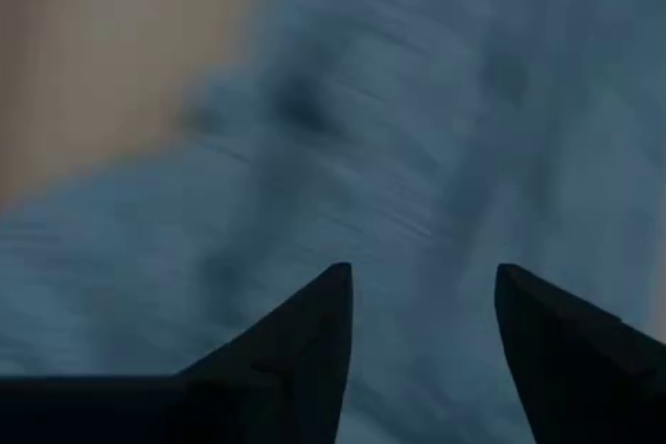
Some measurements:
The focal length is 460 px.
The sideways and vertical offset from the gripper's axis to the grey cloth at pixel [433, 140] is 0.2 in to the right and 0.9 in up.
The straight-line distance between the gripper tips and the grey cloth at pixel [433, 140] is 2.6 in.
